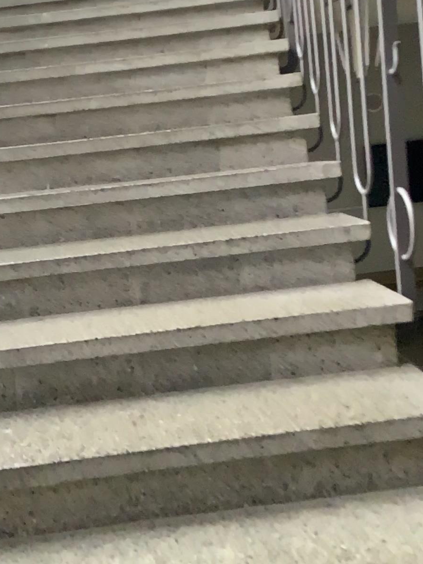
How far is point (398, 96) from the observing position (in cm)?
179

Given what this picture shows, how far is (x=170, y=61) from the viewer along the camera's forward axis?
10.4 ft

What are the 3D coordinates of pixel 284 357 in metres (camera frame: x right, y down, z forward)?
(0.17, 0.18, 1.81)

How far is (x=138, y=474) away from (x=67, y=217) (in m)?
1.07

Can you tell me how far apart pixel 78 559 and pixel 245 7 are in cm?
285

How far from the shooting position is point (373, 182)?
2056 mm

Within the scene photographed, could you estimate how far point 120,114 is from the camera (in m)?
2.83

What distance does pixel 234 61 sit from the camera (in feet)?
10.1

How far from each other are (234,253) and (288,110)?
0.95 metres

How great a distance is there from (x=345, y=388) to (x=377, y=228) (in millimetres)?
543

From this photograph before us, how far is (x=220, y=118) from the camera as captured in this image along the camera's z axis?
9.09ft

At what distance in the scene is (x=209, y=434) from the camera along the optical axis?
5.05 feet

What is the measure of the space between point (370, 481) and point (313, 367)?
1.05 feet

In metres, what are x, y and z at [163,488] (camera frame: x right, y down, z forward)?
(-0.10, 0.41, 1.51)

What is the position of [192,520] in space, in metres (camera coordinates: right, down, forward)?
(-0.04, 0.47, 1.51)

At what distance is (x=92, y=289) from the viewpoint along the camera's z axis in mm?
2052

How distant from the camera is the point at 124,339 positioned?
5.80ft

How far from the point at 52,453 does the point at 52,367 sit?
294 mm
